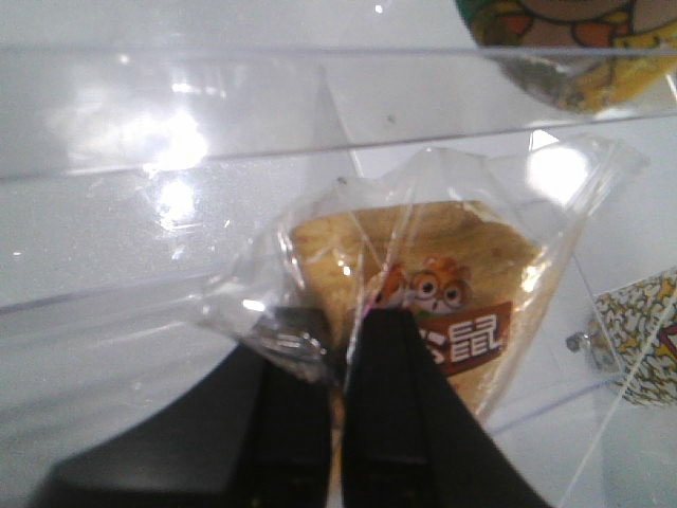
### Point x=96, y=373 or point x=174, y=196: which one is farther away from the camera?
point x=174, y=196

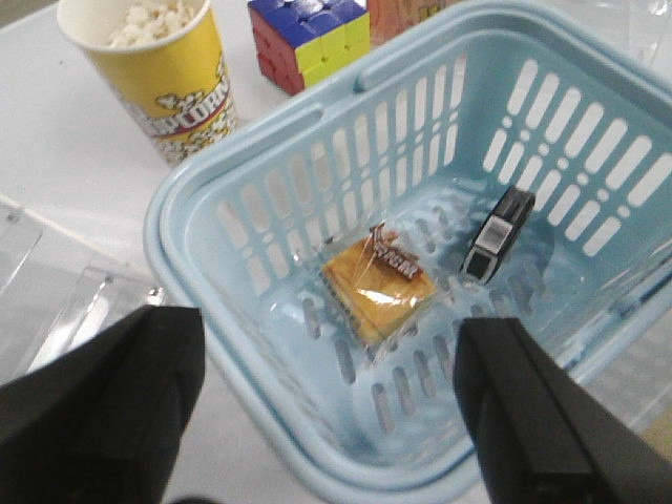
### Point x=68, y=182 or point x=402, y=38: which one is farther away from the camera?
point x=68, y=182

